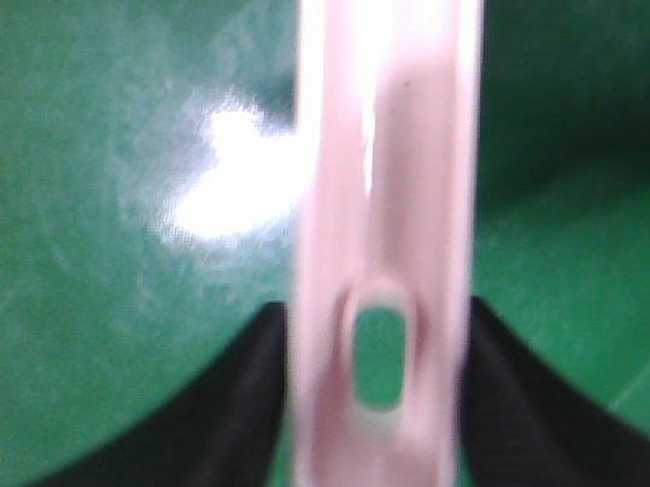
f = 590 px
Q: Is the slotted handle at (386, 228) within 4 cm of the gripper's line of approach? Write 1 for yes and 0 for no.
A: 1
